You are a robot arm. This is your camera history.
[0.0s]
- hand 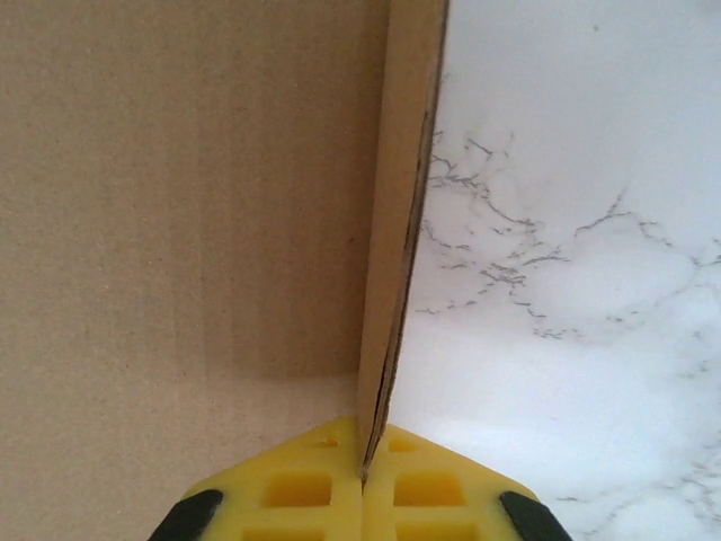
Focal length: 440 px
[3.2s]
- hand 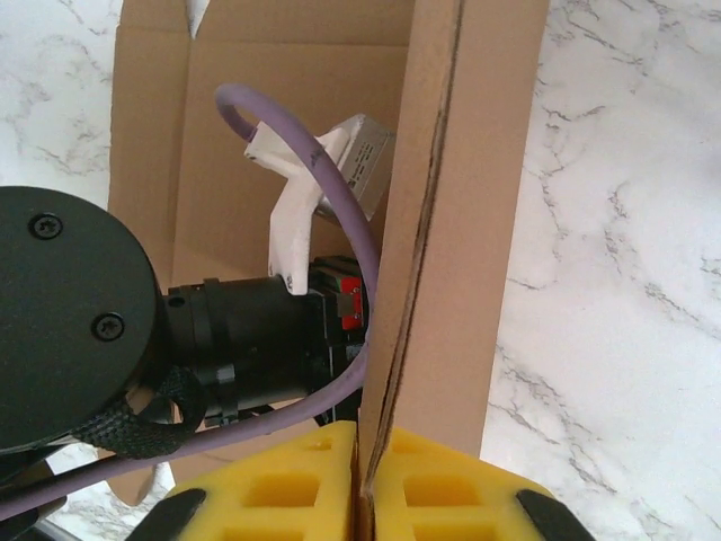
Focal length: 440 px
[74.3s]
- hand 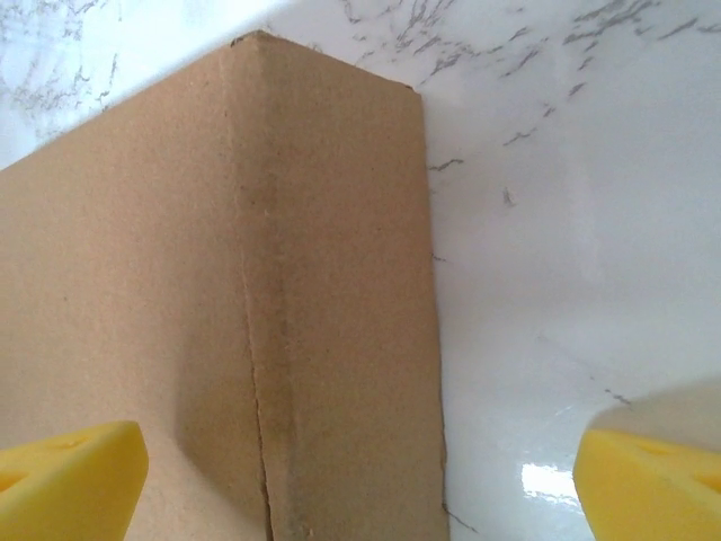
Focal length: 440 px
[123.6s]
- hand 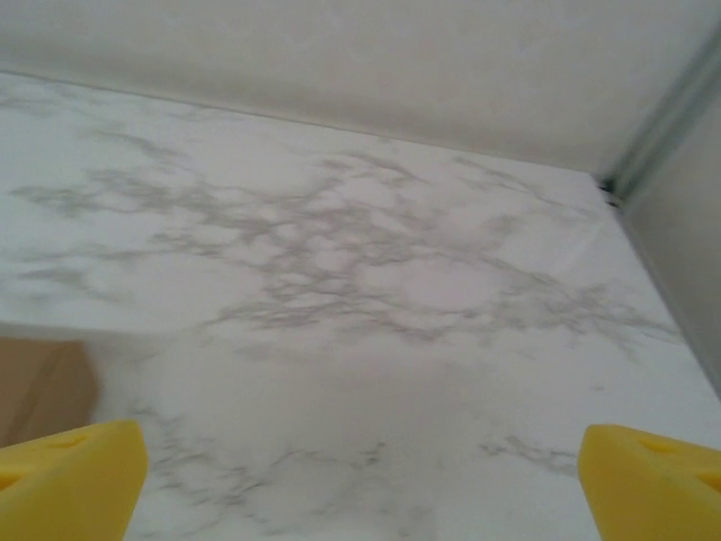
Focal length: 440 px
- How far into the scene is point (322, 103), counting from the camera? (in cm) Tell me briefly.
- The camera sees point (322, 103) at a depth of 49.7 centimeters.
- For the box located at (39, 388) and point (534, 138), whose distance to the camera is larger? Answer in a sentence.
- In this photo, of the box located at (39, 388) and point (534, 138), the more distant one is point (534, 138).
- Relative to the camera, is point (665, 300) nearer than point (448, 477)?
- No.
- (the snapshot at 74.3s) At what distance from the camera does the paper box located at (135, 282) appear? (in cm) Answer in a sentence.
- Seen from the camera, the paper box located at (135, 282) lies at a depth of 9.8 centimeters.
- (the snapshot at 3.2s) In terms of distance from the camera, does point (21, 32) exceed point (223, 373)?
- Yes.
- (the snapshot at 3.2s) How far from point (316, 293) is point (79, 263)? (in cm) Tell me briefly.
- The Euclidean distance from point (79, 263) to point (316, 293) measures 9.0 centimeters.
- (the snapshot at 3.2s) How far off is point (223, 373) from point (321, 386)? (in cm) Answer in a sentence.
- Point (223, 373) lies at a distance from point (321, 386) of about 3.8 centimeters.
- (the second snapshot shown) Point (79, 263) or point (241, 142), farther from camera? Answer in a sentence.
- Between point (241, 142) and point (79, 263), the one that lies farther from the camera is point (241, 142).
